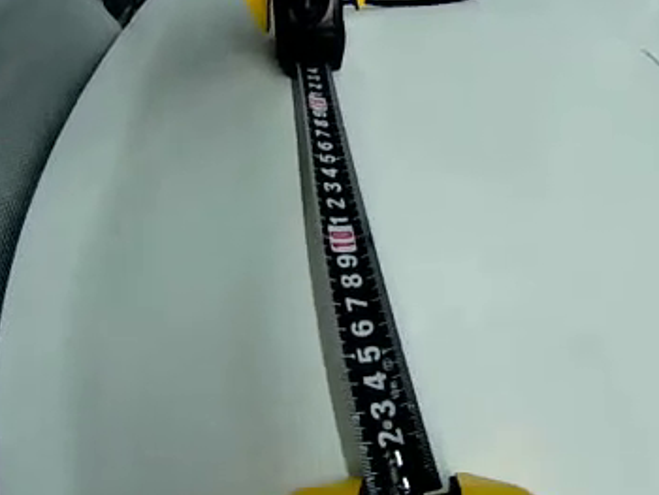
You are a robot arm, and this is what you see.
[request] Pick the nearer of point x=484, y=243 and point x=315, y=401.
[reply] point x=315, y=401
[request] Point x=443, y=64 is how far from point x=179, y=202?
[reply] 0.200 m
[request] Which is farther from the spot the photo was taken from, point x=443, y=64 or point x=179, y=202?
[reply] point x=443, y=64
